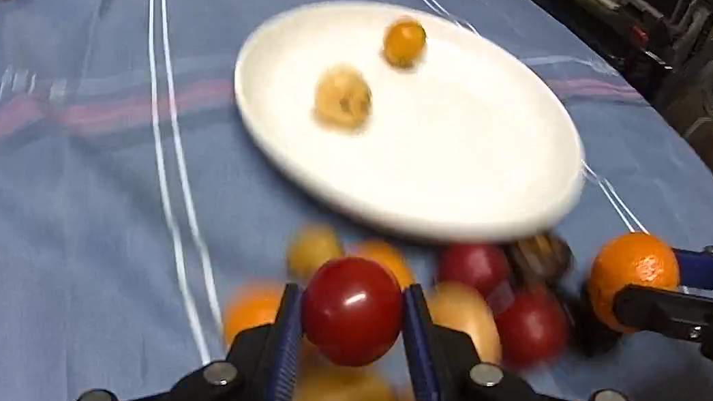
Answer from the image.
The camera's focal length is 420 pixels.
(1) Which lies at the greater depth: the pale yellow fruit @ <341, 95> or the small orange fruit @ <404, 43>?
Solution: small orange fruit
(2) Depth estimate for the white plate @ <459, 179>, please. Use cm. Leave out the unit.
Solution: 27.1
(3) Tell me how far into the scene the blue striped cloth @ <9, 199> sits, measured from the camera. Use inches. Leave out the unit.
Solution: 7.3
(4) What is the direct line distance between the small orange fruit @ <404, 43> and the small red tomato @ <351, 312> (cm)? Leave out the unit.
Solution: 27.3
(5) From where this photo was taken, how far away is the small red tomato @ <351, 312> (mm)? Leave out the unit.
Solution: 108
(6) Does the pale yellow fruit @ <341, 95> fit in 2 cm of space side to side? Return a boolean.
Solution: false
